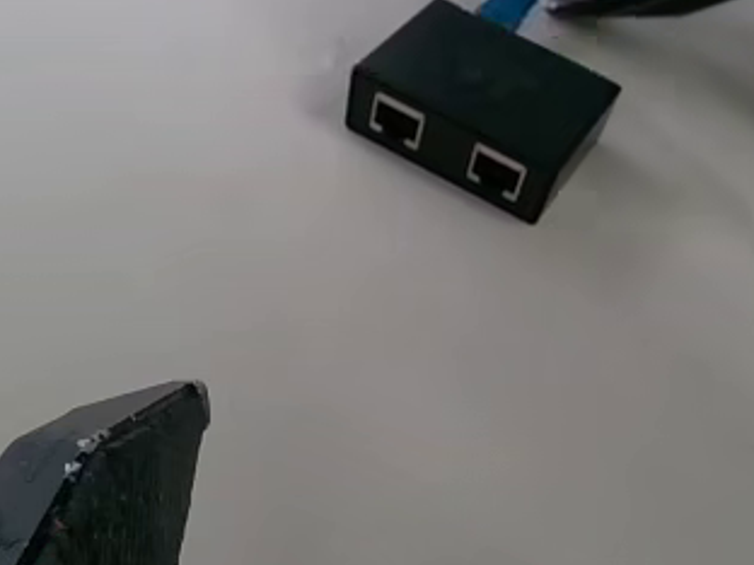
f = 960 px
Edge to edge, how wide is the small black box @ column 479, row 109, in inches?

2.2

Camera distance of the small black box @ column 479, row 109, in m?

0.218

